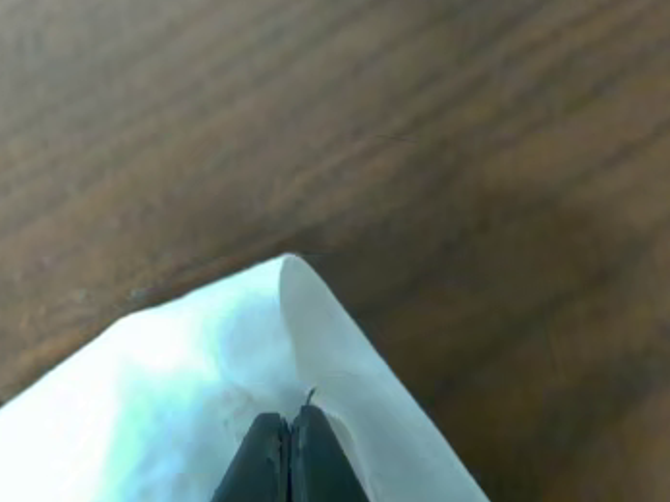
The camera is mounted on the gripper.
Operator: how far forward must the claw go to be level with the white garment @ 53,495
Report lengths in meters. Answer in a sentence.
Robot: The gripper's remaining advance to be level with the white garment @ 53,495 is 0.005 meters.
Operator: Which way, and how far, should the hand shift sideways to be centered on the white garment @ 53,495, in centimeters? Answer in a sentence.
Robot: The off-center distance of the white garment @ 53,495 from the gripper centerline is 4.0 centimeters left.
